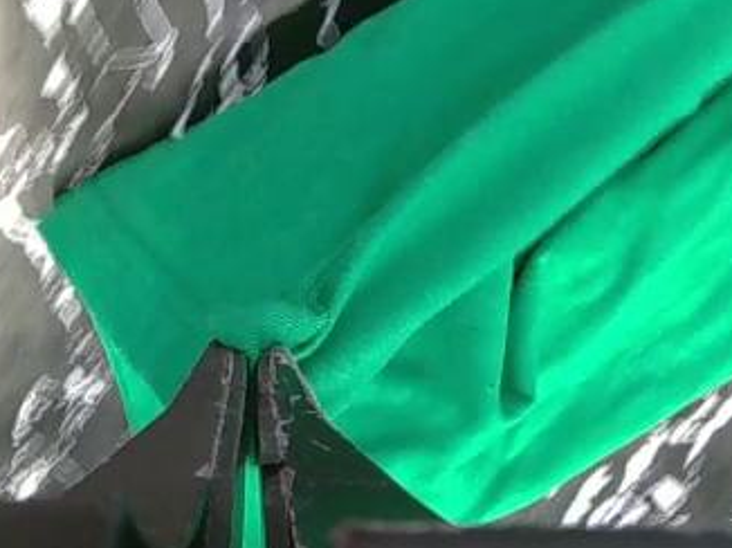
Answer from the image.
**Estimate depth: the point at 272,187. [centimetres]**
It's about 22.8 cm away.

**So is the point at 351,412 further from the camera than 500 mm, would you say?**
no

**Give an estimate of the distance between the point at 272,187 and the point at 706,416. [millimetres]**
Close to 212 mm.

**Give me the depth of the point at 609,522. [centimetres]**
Around 36.0 cm.

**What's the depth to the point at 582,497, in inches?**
13.9 in.

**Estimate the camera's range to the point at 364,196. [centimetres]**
22.4 cm or so.

